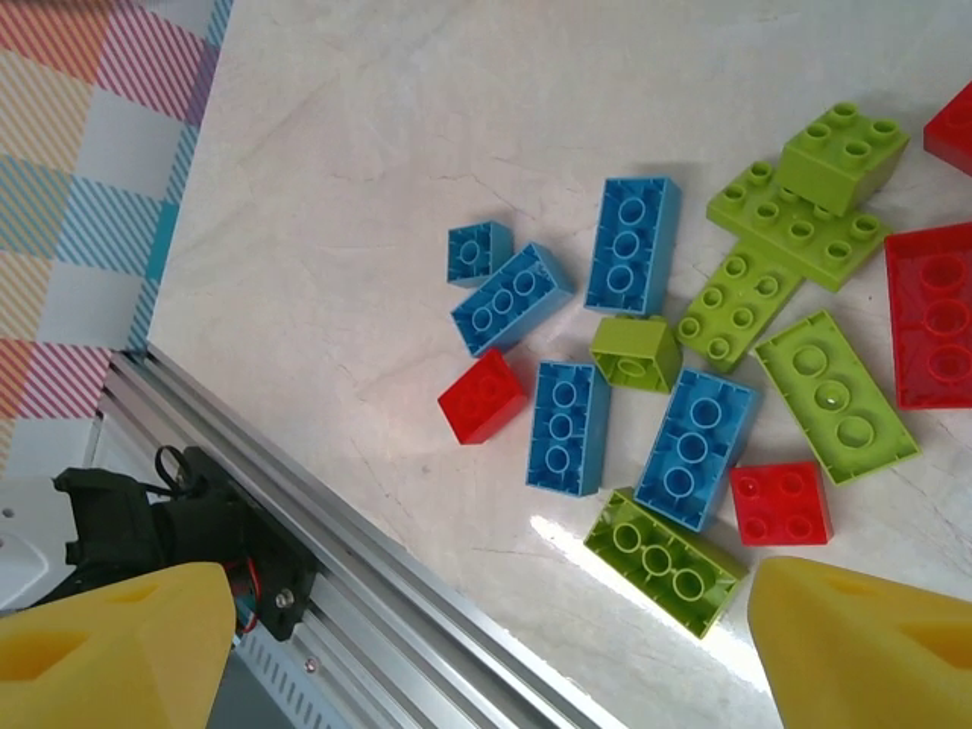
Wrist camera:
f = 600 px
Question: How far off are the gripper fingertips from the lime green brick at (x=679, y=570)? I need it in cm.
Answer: about 18.8 cm

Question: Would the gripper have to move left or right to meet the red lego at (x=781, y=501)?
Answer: right

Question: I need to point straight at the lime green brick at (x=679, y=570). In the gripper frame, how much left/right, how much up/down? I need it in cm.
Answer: right: 8.3 cm and down: 11.7 cm

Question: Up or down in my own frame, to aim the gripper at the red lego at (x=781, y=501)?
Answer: down

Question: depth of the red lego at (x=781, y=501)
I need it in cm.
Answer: about 23.5 cm

